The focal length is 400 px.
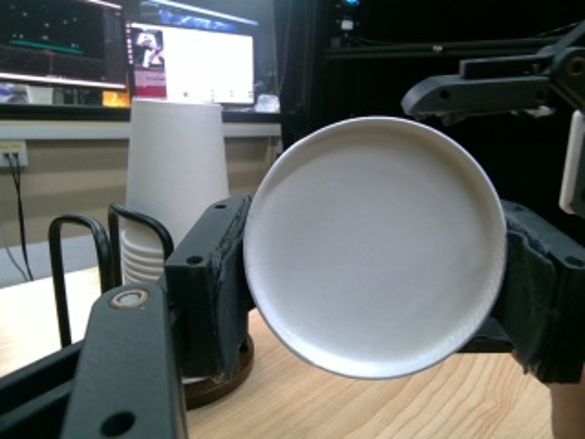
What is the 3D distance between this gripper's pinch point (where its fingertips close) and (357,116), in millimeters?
1441

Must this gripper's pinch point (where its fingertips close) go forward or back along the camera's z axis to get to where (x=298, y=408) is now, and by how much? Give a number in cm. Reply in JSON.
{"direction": "forward", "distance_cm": 16.3}

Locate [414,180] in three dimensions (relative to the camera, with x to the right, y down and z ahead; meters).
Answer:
(0.028, -0.009, 0.088)

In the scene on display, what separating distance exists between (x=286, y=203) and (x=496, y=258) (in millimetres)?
48

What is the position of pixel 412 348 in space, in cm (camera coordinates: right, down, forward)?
(2.6, 2.8, 8.5)

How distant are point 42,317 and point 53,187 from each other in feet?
3.895

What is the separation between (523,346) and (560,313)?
0.014 m

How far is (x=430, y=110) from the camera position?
0.118 metres

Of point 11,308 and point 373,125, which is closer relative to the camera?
point 373,125

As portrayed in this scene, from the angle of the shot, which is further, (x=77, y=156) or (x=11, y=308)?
(x=77, y=156)

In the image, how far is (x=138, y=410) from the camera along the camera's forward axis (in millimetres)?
49

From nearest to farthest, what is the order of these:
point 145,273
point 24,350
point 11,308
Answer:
1. point 145,273
2. point 24,350
3. point 11,308

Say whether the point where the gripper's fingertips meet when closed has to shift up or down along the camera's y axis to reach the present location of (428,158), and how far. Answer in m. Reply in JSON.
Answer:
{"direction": "up", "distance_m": 0.021}

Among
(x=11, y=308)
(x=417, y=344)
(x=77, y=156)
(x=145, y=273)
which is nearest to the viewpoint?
(x=417, y=344)

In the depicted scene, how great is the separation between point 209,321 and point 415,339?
0.144ft

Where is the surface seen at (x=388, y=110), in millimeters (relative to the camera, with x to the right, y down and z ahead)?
(339, -383, 1373)

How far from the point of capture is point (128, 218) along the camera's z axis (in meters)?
0.250

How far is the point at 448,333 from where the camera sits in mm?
84

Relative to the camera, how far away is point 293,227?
0.090 metres

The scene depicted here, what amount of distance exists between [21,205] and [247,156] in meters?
0.906

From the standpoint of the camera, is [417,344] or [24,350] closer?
[417,344]

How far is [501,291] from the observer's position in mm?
88

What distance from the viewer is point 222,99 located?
81.64 inches

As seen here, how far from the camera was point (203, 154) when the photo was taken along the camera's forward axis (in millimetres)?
251

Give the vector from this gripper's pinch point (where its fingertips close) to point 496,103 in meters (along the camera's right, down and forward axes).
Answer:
(0.042, -0.042, 0.002)

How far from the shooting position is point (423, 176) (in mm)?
88

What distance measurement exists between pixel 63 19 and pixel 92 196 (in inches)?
27.63
